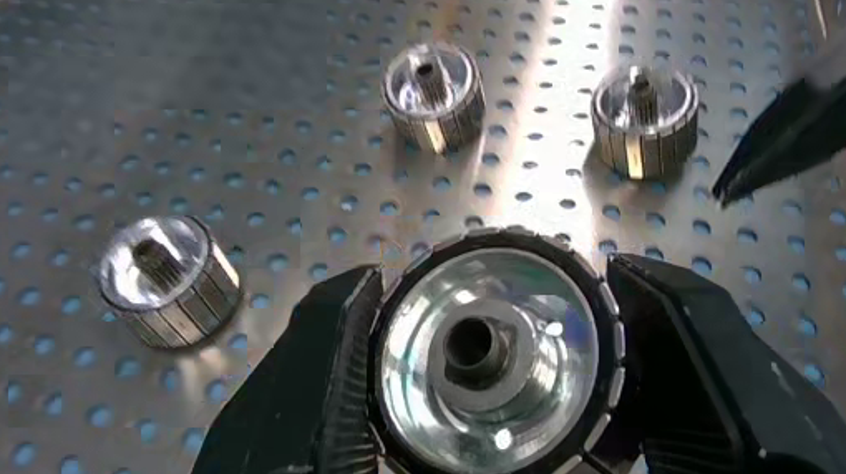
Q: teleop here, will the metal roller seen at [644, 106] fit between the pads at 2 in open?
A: yes
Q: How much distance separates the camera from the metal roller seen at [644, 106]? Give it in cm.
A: 22.6
